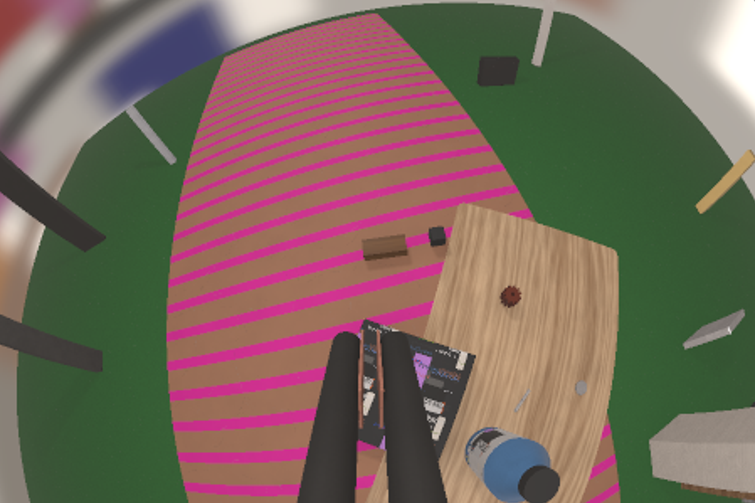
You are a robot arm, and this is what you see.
### Determine the displacement, expressed in the gripper frame, that brings the fingertips to the bottle. (in cm) No need to be exact.
11 cm right, 13 cm down, 2 cm forward

### Tell me the sideways distance I'd have to cover to line up with the spot at pixel (384, 253). (in cm) No need to be exact.
2 cm right

### What tool-frame translation puts the tip on the block seen at (438, 236), in cm? No need to be exact.
9 cm right, 1 cm up, 27 cm forward

### Which of the block seen at (384, 248) or the spot at pixel (237, 374) is nearest the gripper's fingertips?
the block seen at (384, 248)

